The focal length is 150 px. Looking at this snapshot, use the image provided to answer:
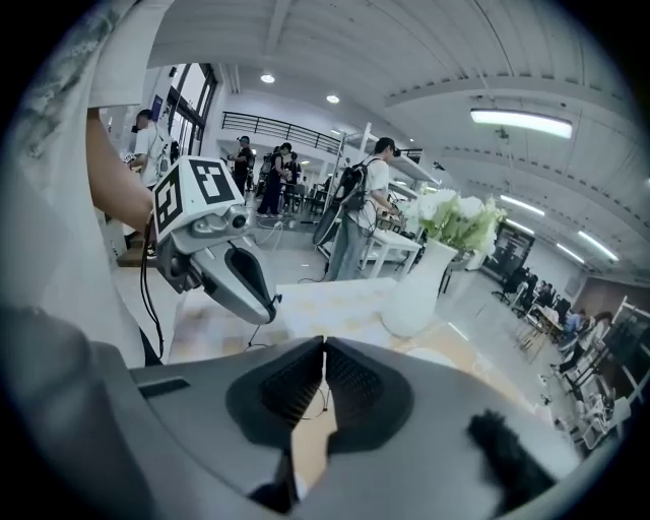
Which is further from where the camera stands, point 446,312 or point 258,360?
point 446,312

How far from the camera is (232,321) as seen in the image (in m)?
0.227

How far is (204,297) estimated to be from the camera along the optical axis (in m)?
0.248

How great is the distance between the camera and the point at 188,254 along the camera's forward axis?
113 mm

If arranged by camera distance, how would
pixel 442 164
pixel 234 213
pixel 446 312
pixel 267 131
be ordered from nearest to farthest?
pixel 234 213 → pixel 446 312 → pixel 442 164 → pixel 267 131

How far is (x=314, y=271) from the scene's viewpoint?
2.140 metres

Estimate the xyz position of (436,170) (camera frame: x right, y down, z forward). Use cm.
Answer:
(306.0, -262.0, 345.1)

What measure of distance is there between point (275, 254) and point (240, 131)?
506.0 cm

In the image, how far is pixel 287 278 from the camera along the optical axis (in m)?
1.846

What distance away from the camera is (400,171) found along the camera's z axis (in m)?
2.613

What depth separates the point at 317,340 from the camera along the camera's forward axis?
10.5 cm

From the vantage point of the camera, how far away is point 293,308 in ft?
0.982

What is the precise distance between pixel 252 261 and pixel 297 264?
203.6 cm

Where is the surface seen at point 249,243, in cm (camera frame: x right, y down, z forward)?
(-10.9, -2.5, 19.3)

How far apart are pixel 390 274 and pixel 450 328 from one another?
7.815 ft

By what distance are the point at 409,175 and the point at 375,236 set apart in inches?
90.88

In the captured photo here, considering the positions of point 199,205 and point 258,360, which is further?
point 199,205

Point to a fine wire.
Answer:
(325, 408)
